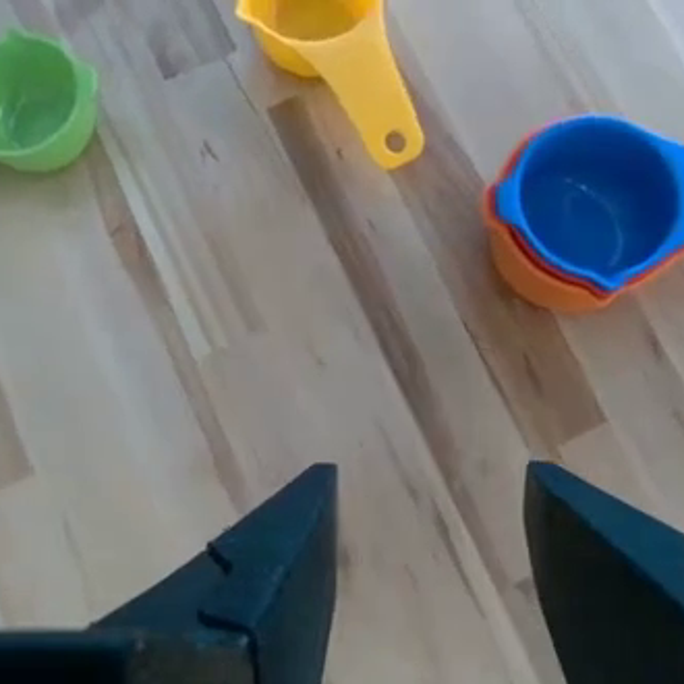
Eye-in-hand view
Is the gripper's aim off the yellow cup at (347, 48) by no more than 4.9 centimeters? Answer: No.
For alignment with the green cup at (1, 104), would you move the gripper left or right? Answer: Left.
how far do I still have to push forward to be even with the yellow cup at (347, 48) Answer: 0.268 meters.
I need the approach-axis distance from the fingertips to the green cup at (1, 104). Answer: 0.280 meters.
